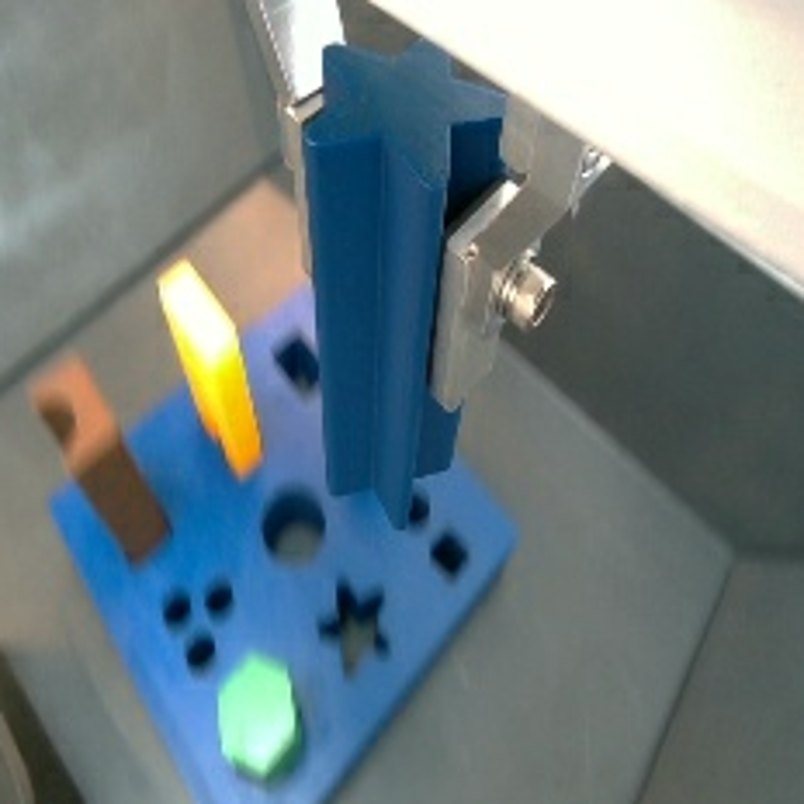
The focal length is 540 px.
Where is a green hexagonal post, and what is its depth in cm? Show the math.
Position in the image: (258, 722)
Endpoints: (220, 717), (299, 717)
Size in the image = 299 − 220 = 79 px
True size ≈ 4.0 cm
Distance from the camera = focal length × true size / size in the image = 540 × 4.0 / 79 = 27.3 cm
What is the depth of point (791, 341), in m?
0.326
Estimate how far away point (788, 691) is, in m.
0.328
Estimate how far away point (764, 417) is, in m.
0.358
